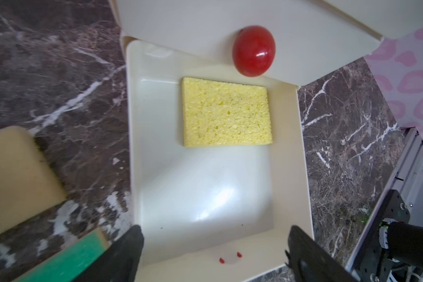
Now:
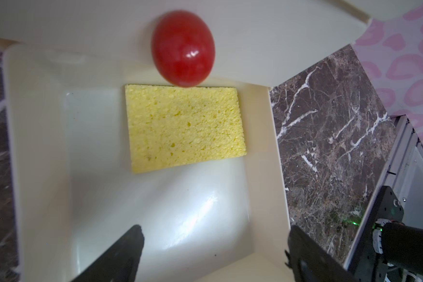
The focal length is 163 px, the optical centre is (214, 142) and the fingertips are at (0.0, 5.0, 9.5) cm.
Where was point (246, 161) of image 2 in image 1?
[270, 150]
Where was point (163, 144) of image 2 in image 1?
[209, 126]
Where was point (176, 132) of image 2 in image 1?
[219, 118]
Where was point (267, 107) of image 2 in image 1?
[295, 103]
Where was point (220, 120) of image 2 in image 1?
[252, 112]
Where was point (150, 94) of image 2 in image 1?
[201, 86]
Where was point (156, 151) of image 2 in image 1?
[204, 131]
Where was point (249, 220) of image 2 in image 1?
[271, 200]
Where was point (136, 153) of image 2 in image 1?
[190, 130]
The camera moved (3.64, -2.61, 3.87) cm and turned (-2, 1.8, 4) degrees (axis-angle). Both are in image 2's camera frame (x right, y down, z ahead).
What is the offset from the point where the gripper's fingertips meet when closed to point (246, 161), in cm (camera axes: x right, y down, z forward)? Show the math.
Same point in image 1: (270, 150)
Lens distortion: small
With the camera's turn undone = (270, 150) rotated by (2, -1.8, -4) degrees = (265, 141)
Parallax in y = 141 - 161 = -20 px
Pixels from centre = 141 - 142 = -1 px
Depth = (focal length × move down - pixels from centre × move ahead) / parallax = (163 × (-2.61) - (-1) × 3.87) / (-20) = (-425.43 - (-3.87)) / (-20) = -421.56 / (-20) = 21.1 cm
Right of the camera = (x - centre x) × depth / focal length = (246 - 214) × 21.1 / 163 = 4.1 cm
Down from the camera = (y - centre y) × depth / focal length = (161 - 142) × 21.1 / 163 = 2.5 cm
Offset = (right, down, depth) - fingertips = (4.1, 2.5, 21.1) - (0.0, 5.0, 9.5) = (4.1, -2.5, 11.6) cm
Is that point where the fingertips would close? no
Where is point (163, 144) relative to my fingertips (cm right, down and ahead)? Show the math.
Same point in image 1: (209, 126)
Lens distortion: small
With the camera's turn undone = (209, 126) rotated by (2, -1.8, -4) degrees = (203, 121)
Parallax in x = 203 - 163 = 40 px
Pixels from centre = 203 - 214 = -11 px
Depth = (focal length × move right - pixels from centre × move ahead) / parallax = (163 × 3.64 - (-11) × 3.87) / 40 = (593.32 - (-42.57)) / 40 = 635.89 / 40 = 15.9 cm
Right of the camera = (x - centre x) × depth / focal length = (163 - 214) × 15.9 / 163 = -5.0 cm
Down from the camera = (y - centre y) × depth / focal length = (144 - 142) × 15.9 / 163 = 0.2 cm
Offset = (right, down, depth) - fingertips = (-5.0, 0.2, 15.9) - (0.0, 5.0, 9.5) = (-5.0, -4.8, 6.4) cm
Is that point where the fingertips would close? no
